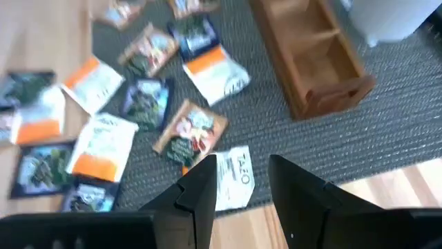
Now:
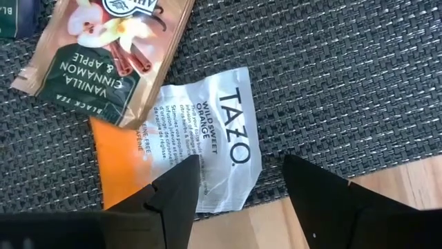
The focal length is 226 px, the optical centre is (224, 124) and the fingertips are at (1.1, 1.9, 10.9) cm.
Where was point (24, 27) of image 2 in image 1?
[158, 126]
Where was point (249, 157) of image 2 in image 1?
[249, 181]
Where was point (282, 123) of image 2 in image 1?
[263, 171]
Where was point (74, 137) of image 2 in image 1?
[175, 172]
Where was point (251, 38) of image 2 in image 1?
[251, 136]
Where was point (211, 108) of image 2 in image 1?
[232, 160]
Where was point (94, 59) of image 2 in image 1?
[185, 142]
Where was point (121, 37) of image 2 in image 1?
[196, 135]
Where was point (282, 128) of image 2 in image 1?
[263, 174]
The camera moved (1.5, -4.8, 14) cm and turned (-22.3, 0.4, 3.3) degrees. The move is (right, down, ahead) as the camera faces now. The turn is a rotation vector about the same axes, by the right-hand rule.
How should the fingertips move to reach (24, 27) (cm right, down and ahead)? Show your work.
In image 1: (158, 126)
Lens distortion: small
Corrected for the turn = (158, 126) rotated by (22.3, -0.4, -3.3) degrees = (149, 38)
Parallax in x = 149 - 24 = 125 px
Pixels from centre = 149 - 224 = -75 px
Depth = (focal length · move right - pixels from centre · move ahead) / parallax = (226 · 1.5 - (-75) · 14) / 125 = (339 - (-1050)) / 125 = 1389 / 125 = 11.1 cm
Right of the camera ≈ -10.0 cm
Down from the camera ≈ -4.8 cm
Offset = (right, down, depth) - fingertips = (-10.0, -4.8, 11.1) - (1.1, 1.9, 10.9) = (-11.1, -6.7, 0.2) cm
Is that point where the fingertips would close? no
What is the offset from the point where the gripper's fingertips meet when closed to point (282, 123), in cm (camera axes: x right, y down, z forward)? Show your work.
In image 1: (263, 171)
Lens distortion: small
Corrected for the turn = (263, 171) rotated by (22.3, -0.4, -3.3) degrees = (261, 80)
Parallax in y = 80 - 123 = -43 px
Pixels from centre = 80 - 124 = -44 px
Depth = (focal length · move down - pixels from centre · move ahead) / parallax = (226 · (-4.8) - (-44) · 14) / (-43) = (-1084.8 - (-616)) / (-43) = -468.8 / (-43) = 10.9 cm
Right of the camera = (x - centre x) · depth / focal length = (282 - 224) · 10.9 / 226 = 2.8 cm
Down from the camera = (y - centre y) · depth / focal length = (123 - 124) · 10.9 / 226 = 0.0 cm
Offset = (right, down, depth) - fingertips = (2.8, 0.0, 10.9) - (1.1, 1.9, 10.9) = (1.7, -1.9, 0.0) cm
Is that point where the fingertips would close? no
